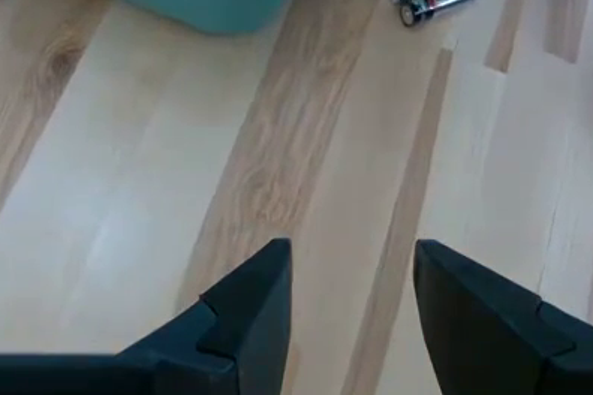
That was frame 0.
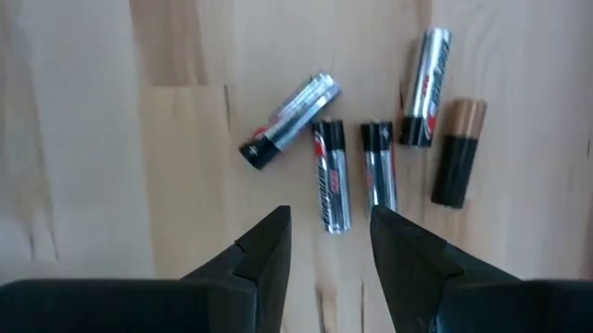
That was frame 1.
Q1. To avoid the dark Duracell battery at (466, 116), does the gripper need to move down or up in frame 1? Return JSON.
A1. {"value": "down"}

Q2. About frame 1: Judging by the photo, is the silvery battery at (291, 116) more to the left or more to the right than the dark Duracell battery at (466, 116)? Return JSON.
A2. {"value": "left"}

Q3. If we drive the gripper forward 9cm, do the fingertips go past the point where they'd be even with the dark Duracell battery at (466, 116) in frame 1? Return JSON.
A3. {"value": true}

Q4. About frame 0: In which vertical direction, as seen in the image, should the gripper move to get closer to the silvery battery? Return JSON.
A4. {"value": "up"}

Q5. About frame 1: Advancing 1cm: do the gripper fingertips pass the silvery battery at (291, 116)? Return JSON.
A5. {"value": false}

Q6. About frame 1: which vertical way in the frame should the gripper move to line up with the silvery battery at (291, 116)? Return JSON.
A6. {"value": "up"}

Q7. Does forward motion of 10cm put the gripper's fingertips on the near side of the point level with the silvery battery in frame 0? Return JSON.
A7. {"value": true}

